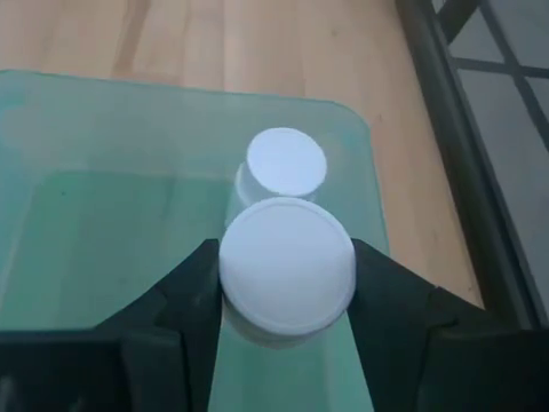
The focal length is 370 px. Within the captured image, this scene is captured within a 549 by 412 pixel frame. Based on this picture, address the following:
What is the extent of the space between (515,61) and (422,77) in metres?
1.800

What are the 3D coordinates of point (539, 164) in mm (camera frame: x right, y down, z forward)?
(969, -153, 1453)

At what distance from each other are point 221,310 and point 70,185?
0.433 ft

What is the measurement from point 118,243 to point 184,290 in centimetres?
11.9

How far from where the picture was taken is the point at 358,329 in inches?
3.55

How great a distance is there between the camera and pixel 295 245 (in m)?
0.092

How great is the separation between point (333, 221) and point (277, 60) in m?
0.190

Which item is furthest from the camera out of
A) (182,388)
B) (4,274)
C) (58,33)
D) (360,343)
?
(58,33)

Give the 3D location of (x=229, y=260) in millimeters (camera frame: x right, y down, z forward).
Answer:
(-11, 13, 88)

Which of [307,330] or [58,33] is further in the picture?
[58,33]

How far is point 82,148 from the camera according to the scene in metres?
0.190

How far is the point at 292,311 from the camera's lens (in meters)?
0.085

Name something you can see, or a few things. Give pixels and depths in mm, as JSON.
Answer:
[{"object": "cap", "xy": [341, 275], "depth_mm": 90}]

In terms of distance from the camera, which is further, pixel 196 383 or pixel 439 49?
pixel 439 49

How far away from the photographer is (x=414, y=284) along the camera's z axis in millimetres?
79

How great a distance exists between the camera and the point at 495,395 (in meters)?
0.049

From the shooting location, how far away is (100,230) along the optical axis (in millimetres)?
178

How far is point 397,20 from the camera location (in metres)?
0.299
